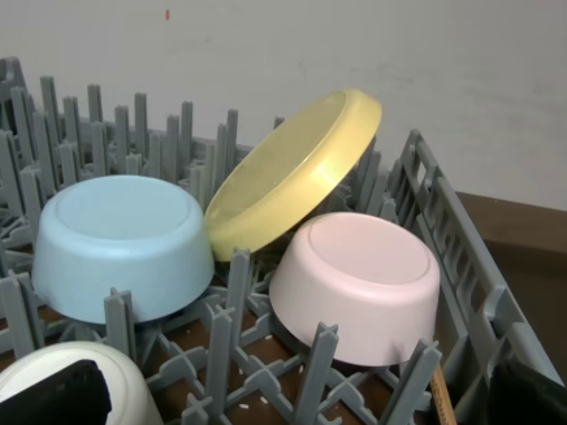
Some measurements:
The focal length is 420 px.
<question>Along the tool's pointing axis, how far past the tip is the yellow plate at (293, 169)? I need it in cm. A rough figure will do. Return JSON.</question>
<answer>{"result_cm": 20}</answer>
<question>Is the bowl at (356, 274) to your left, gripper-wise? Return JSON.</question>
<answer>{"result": false}</answer>
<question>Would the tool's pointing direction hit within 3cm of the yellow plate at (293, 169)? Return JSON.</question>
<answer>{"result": true}</answer>
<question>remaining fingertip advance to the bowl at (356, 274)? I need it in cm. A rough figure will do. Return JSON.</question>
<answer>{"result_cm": 14}</answer>
